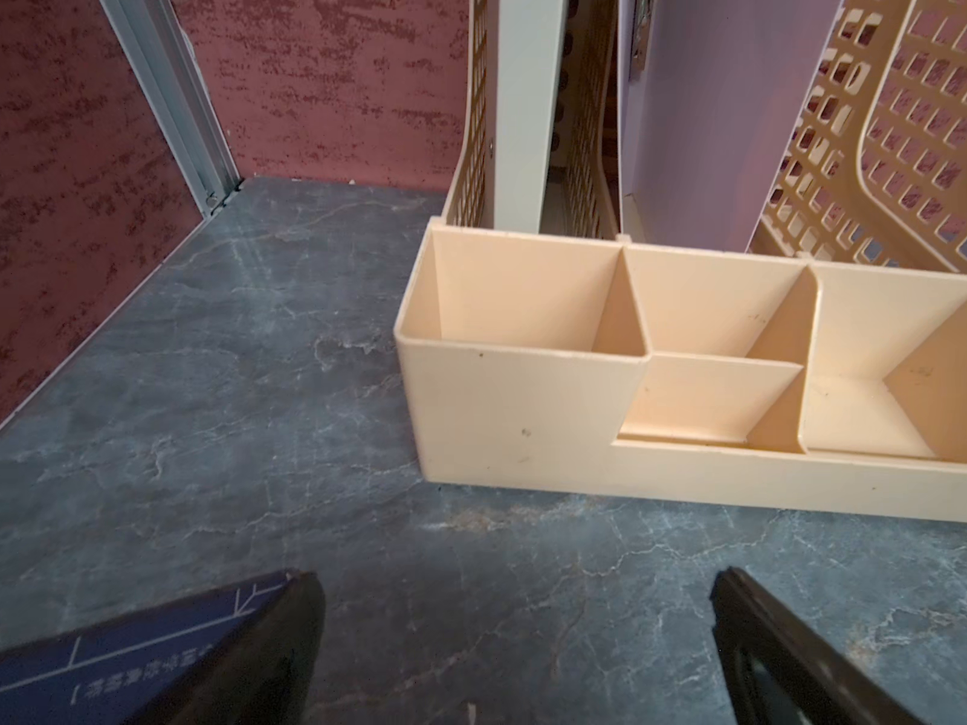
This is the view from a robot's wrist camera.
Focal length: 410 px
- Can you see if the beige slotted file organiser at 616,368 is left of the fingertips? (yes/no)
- No.
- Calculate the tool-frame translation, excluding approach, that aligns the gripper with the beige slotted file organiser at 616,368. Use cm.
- The gripper should go 3.2 cm right and 2.5 cm up.
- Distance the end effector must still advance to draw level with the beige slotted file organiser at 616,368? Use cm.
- 5.5 cm in the pointing direction.
